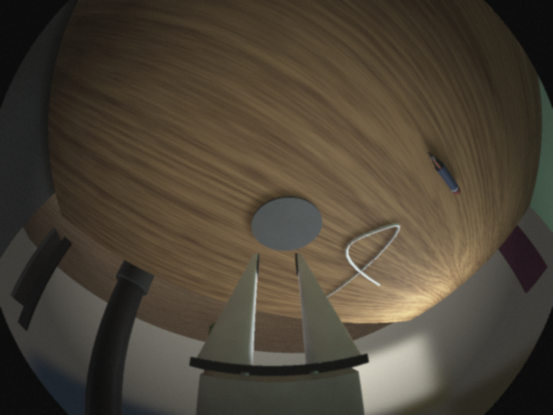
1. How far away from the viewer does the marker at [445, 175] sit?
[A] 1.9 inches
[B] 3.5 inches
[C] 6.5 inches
[C]
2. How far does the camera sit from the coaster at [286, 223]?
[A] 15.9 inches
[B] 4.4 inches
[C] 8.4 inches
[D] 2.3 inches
[C]
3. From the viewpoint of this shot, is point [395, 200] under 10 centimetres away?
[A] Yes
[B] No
[B]
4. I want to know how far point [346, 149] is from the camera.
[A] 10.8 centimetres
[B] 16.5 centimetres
[B]
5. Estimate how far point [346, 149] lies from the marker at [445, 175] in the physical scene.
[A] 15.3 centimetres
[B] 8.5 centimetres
[A]
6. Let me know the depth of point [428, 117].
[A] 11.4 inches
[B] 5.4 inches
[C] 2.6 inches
[B]
